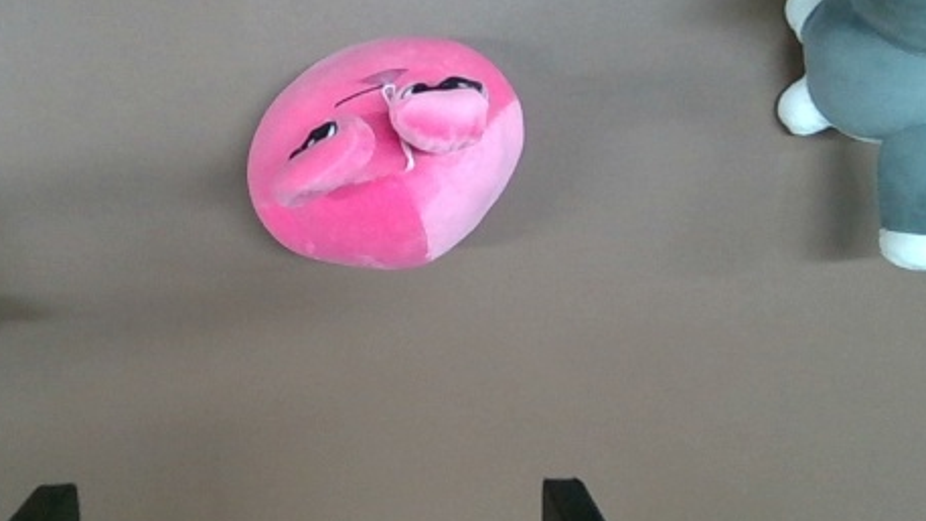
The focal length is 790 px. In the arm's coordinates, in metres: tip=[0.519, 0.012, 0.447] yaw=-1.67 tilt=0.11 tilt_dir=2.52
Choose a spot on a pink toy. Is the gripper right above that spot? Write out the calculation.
Pink toy: pixel (381, 157)
Where the gripper would land: (368, 204)
Error right in the picture ≈ 0.008 m
Error up in the picture ≈ 0.031 m
Picture right, in the arm's axes = (cos(yaw), sin(yaw)) = (cos(-1.67), sin(-1.67)) = (-0.099, -0.995)
Picture up, in the arm's axes = (-sin(yaw), cos(yaw)) = (0.995, -0.099)
Move = error right × picture right + error up × picture up = 0.008 × (-0.099, -0.995) + 0.031 × (0.995, -0.099) = (0.030, -0.011) m
Goal = tip + move = (0.519, 0.012) + (0.030, -0.011) = (0.549, 0.001) m
Length of the move = √(0.030² + (-0.011)²) = 0.032 m
Lined up (within 0.02 m)? 0.032 ≥ 0.02, so no
